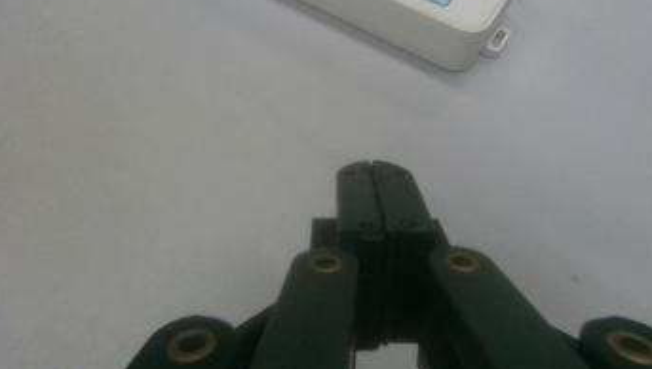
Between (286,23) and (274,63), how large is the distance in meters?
0.031

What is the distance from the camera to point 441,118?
20.3 cm

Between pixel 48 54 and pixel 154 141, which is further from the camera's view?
pixel 48 54

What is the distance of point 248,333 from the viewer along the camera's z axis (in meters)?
0.065

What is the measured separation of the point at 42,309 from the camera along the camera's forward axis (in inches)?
6.15

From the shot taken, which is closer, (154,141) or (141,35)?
(154,141)

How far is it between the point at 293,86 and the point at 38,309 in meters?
0.142

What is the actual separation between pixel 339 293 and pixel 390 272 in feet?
0.064

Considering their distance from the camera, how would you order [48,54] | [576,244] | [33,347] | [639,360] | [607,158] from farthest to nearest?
1. [48,54]
2. [607,158]
3. [576,244]
4. [33,347]
5. [639,360]

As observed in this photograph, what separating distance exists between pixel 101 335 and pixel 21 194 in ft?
0.243

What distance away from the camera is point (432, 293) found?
71 mm

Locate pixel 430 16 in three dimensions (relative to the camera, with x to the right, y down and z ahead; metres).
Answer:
(0.051, -0.082, 0.196)

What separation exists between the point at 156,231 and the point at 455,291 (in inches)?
5.48

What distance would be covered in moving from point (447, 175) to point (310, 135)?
66 millimetres

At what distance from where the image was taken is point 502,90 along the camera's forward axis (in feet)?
0.698

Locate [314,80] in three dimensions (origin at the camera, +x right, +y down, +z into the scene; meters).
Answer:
(-0.006, -0.054, 0.212)

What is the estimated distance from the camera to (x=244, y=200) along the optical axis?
0.179m

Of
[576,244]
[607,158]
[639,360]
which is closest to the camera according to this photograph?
[639,360]

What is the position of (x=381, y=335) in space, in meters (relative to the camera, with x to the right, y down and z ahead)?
(0.011, 0.030, 0.083)

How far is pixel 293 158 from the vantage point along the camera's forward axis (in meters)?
0.190

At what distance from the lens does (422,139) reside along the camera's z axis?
196mm

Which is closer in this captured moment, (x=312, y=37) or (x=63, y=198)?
(x=63, y=198)

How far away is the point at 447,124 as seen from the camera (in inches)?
7.92
